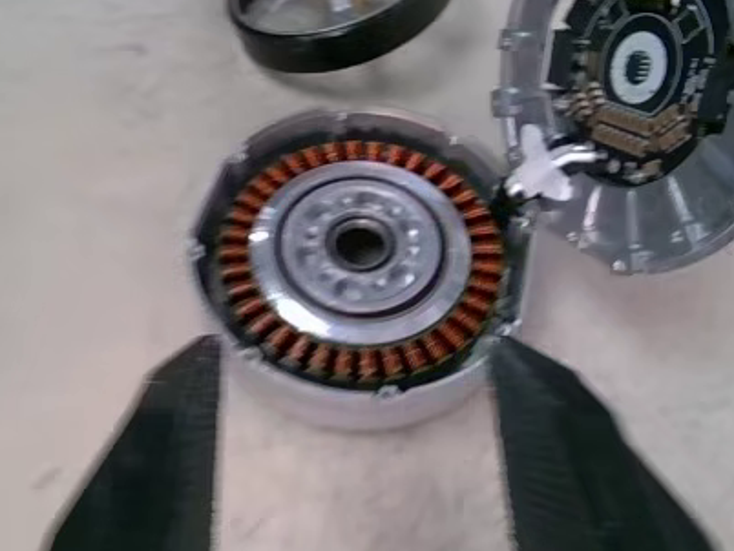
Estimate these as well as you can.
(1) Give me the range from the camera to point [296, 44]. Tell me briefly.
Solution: Measured from the camera, point [296, 44] is 231 mm away.
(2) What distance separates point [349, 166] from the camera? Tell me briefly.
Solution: Point [349, 166] sits 209 mm from the camera.
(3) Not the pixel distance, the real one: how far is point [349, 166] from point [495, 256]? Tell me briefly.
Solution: Point [349, 166] and point [495, 256] sit about 48 mm from each other.
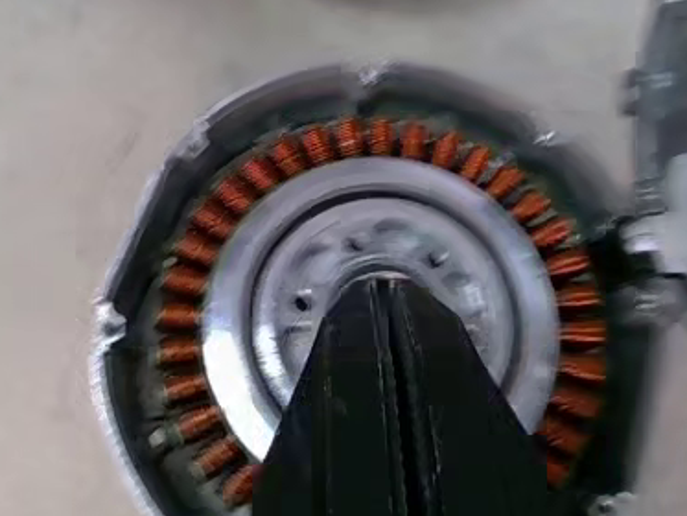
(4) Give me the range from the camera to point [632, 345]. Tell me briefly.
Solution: Measured from the camera, point [632, 345] is 125 mm away.
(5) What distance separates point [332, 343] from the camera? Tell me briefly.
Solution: Point [332, 343] sits 84 mm from the camera.
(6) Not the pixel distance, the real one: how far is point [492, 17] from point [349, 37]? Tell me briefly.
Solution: Point [492, 17] and point [349, 37] sit about 34 mm from each other.
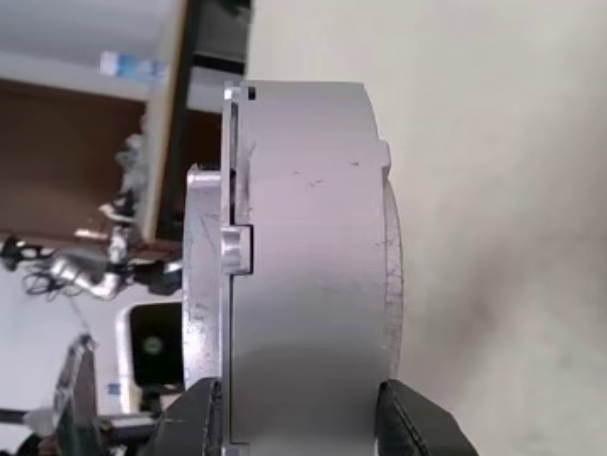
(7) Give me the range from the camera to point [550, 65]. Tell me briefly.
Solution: Measured from the camera, point [550, 65] is 231 mm away.
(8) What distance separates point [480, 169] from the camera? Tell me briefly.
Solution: Point [480, 169] sits 256 mm from the camera.
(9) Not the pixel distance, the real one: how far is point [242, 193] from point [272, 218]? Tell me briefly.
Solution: Point [242, 193] and point [272, 218] sit about 6 mm from each other.
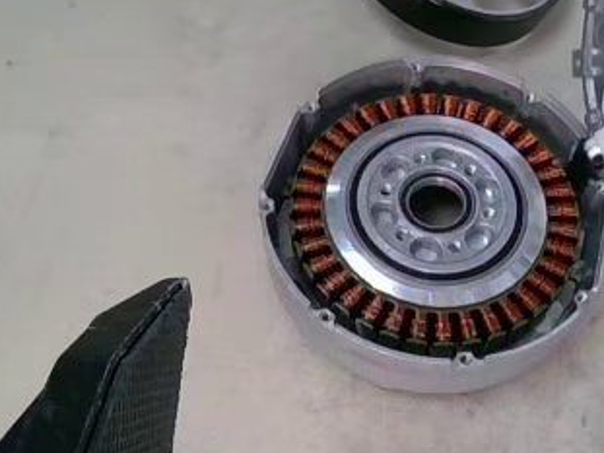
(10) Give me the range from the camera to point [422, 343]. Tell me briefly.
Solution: Measured from the camera, point [422, 343] is 184 mm away.
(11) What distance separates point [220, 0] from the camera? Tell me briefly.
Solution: Point [220, 0] sits 267 mm from the camera.
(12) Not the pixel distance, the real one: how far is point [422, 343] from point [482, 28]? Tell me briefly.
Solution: Point [422, 343] and point [482, 28] sit about 109 mm from each other.
